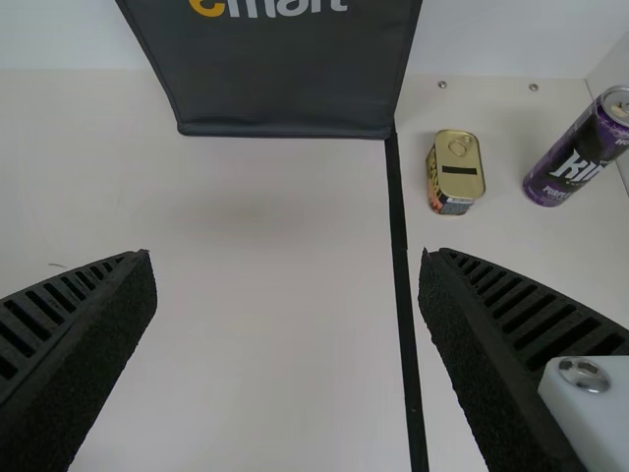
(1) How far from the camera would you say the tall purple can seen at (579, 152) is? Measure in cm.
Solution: About 41.2 cm.
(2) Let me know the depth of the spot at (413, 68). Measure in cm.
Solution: About 59.9 cm.
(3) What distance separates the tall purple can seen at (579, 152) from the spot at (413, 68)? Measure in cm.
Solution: About 28.6 cm.
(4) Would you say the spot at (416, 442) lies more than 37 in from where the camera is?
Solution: No.
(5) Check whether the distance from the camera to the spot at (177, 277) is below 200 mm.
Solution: No.
